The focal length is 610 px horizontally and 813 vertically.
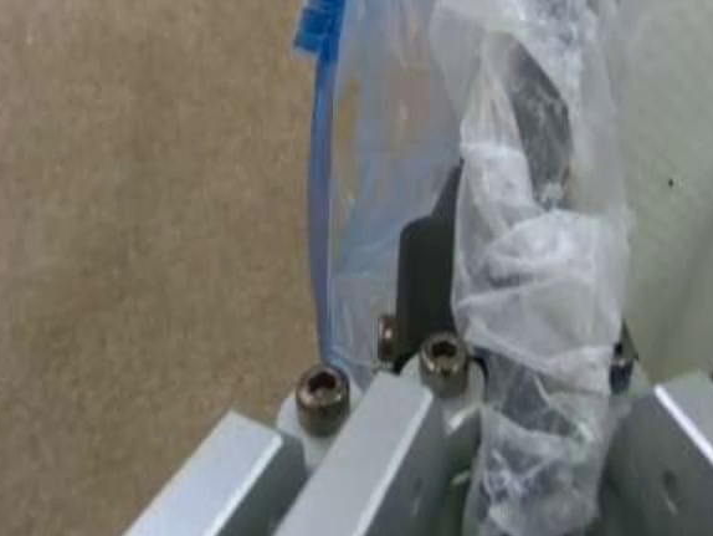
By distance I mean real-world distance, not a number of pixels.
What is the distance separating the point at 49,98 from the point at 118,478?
0.730 feet

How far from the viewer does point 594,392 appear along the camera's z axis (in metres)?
0.09

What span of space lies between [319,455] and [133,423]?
1.104 feet

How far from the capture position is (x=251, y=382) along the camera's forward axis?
422mm

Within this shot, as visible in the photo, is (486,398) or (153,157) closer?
(486,398)

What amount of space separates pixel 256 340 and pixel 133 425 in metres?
0.09

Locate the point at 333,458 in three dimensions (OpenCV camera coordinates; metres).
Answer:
(-0.003, 0.018, 0.081)

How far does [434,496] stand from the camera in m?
0.09

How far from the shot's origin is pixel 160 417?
0.40 meters

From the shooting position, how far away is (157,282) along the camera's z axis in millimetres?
437

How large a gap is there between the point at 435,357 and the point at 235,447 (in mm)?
33

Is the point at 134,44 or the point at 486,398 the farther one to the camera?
the point at 134,44

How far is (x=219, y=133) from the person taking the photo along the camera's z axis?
0.48 metres

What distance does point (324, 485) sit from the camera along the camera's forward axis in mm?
78

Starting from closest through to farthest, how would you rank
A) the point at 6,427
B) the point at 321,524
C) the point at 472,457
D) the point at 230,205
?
the point at 321,524
the point at 472,457
the point at 6,427
the point at 230,205

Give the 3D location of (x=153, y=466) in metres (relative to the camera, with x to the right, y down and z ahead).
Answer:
(-0.122, 0.090, 0.392)

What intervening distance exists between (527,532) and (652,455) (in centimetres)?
2.0

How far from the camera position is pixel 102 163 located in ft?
1.50

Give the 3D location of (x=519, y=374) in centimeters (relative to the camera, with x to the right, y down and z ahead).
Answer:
(2.6, 1.3, 9.6)

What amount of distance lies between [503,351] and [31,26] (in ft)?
1.65

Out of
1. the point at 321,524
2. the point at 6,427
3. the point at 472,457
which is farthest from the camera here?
the point at 6,427

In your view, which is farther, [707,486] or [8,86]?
[8,86]

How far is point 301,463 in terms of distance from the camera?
0.293 ft
